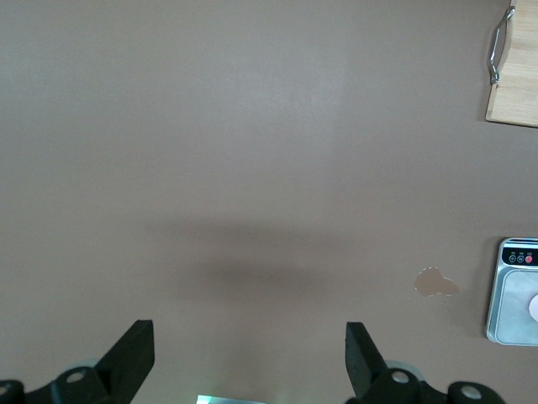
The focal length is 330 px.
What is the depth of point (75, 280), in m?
0.614
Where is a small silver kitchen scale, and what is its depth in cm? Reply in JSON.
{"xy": [513, 317], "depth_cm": 58.0}
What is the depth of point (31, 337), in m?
0.635
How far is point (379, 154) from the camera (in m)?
0.567
